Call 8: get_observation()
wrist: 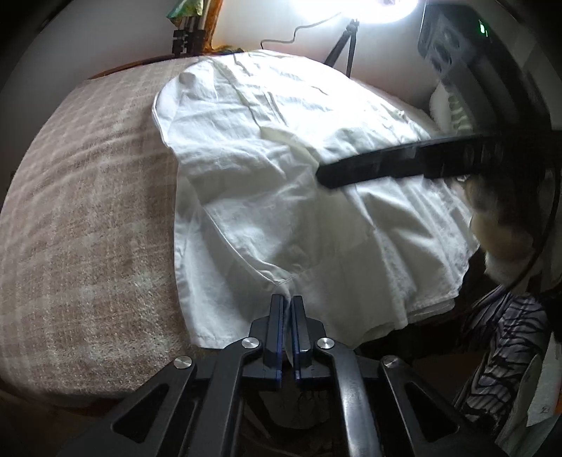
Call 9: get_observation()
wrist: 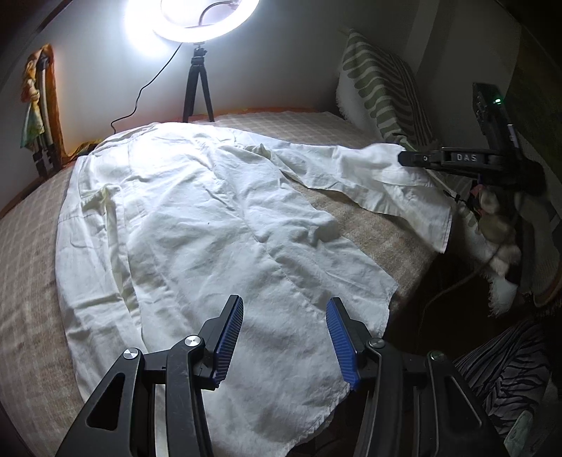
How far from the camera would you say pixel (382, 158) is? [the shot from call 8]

It's about 0.094 metres away.

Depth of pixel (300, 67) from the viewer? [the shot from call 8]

0.362 metres.

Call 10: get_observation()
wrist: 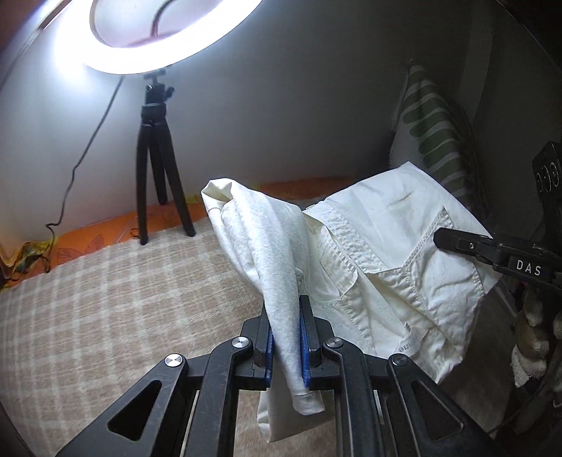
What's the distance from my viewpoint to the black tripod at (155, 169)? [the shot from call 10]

Estimated at 0.242 metres.

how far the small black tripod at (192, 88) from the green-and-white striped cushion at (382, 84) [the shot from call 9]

Estimated: 0.625 metres.

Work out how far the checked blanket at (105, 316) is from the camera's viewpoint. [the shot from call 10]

Depth: 0.166 metres.

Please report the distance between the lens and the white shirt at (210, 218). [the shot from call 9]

It's 0.235 metres away.

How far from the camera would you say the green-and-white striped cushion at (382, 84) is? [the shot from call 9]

Estimated at 0.555 metres.

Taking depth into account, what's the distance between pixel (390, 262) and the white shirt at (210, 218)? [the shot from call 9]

It's about 0.232 metres.

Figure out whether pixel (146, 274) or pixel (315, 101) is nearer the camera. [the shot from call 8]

That's pixel (146, 274).

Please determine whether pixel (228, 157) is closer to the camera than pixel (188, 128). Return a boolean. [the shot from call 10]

false

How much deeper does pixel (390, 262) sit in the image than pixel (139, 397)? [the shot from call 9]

It's 0.217 metres farther away.

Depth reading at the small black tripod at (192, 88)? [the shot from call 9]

Estimated at 0.376 metres.

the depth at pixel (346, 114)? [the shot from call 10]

Close to 0.385 metres.

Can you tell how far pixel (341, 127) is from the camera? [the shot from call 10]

0.403 metres.

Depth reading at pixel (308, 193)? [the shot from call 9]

Around 0.316 metres.

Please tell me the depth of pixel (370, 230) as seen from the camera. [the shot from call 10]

Its depth is about 0.168 metres.

